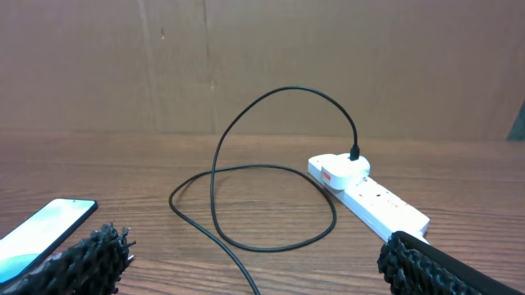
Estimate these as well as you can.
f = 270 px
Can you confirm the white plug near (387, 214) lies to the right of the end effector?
Yes.
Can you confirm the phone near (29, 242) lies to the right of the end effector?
No.
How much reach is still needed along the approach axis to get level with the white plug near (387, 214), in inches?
8in.
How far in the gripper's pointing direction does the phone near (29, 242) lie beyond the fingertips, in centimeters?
18cm.
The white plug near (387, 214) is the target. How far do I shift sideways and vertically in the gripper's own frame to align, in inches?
Right 6in; down 6in.
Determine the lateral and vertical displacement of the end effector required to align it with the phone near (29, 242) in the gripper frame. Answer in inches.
Left 11in; down 7in.
